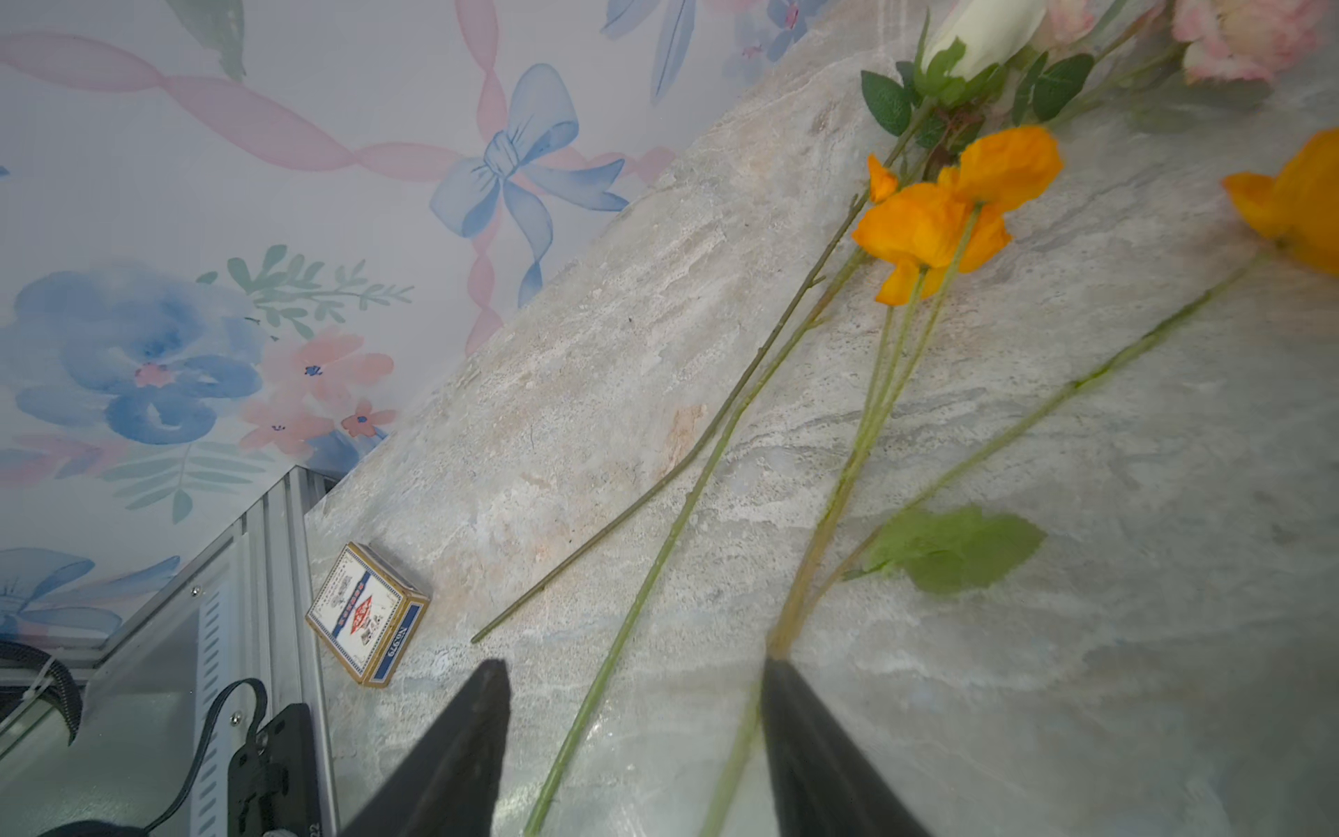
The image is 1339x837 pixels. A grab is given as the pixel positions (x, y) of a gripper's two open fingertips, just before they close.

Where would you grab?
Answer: [[338, 669], [401, 552]]

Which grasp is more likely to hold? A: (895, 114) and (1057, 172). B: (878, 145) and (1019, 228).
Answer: B

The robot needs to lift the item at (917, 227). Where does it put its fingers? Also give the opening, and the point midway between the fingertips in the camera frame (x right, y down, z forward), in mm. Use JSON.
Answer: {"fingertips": [[845, 227], [1062, 199]], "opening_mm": 90, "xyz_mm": [154, -94, 233]}

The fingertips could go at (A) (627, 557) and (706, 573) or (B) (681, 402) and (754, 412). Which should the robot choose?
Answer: A

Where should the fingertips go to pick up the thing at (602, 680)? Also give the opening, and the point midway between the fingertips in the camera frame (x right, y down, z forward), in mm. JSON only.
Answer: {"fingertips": [[658, 530], [695, 555]], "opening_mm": 26, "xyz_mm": [24, 67, 267]}

